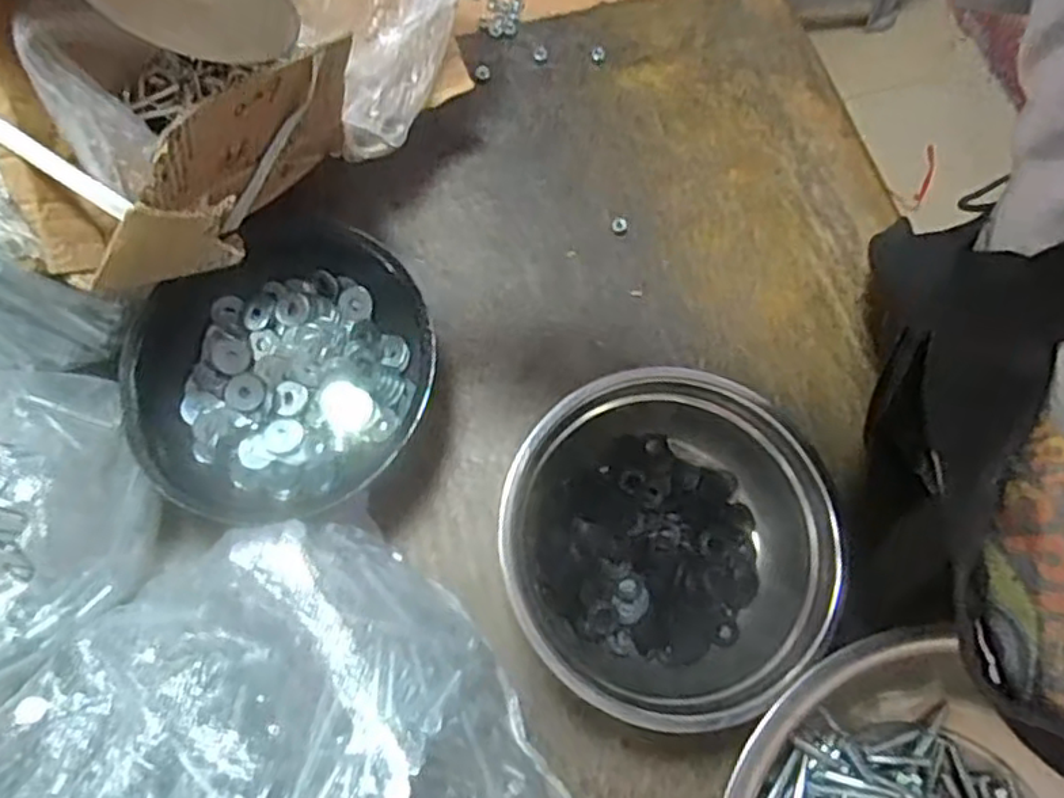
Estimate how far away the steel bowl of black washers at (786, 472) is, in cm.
58.6
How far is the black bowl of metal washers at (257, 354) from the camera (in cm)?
61.9
